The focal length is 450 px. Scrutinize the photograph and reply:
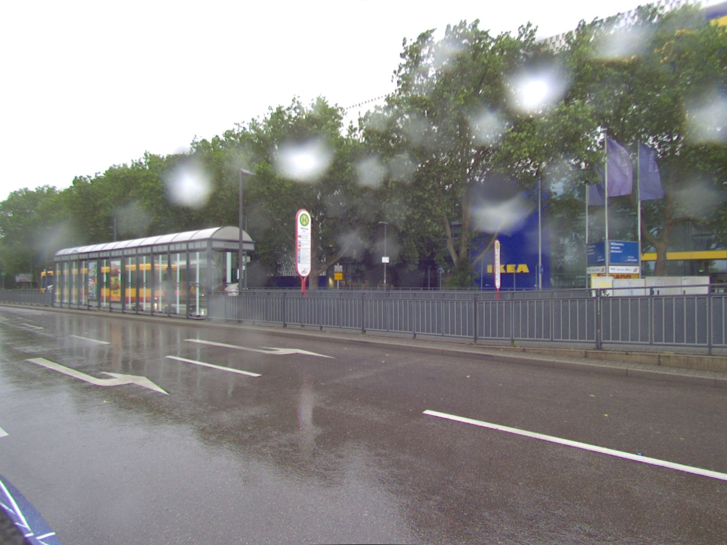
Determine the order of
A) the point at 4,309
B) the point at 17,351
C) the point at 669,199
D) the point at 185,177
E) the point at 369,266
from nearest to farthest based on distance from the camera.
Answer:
the point at 17,351 < the point at 4,309 < the point at 669,199 < the point at 185,177 < the point at 369,266

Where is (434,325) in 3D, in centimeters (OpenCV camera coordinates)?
(144, 106, 919)

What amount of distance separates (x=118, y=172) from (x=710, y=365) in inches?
2569

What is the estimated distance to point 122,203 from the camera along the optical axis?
5884 centimetres

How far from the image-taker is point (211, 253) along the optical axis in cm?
1503

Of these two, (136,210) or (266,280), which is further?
(266,280)

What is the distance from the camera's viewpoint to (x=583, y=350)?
23.5 ft

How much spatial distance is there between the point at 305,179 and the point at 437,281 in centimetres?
3243

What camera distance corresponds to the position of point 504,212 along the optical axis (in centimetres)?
3158

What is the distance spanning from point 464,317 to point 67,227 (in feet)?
226

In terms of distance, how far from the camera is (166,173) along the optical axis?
5281cm

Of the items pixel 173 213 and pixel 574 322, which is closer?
pixel 574 322

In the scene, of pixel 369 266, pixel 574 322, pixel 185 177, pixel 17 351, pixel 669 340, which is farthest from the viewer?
pixel 369 266

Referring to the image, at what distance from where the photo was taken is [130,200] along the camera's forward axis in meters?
60.9

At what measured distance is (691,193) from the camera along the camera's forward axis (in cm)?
3064

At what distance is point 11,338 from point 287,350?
7589mm

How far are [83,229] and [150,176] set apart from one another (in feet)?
54.0

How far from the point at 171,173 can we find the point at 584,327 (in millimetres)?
47342

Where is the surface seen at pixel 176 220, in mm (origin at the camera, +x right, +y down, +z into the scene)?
(-22630, -6075, 55292)

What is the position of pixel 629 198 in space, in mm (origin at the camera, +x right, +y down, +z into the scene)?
(20504, -5551, 34733)

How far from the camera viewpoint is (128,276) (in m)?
19.0

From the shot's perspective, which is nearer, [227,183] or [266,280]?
[227,183]

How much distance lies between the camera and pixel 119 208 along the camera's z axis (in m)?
59.7
